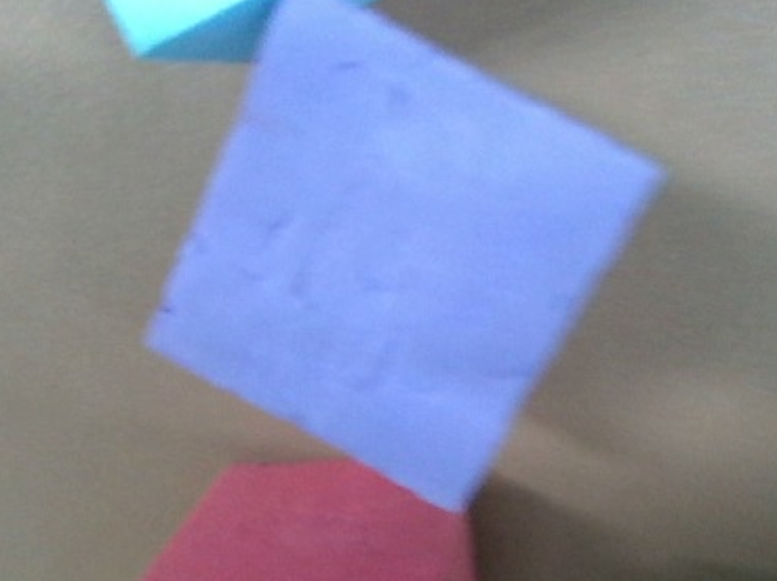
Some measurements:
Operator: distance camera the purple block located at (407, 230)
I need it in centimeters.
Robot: 12.1
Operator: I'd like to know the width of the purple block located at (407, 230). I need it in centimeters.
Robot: 5.8
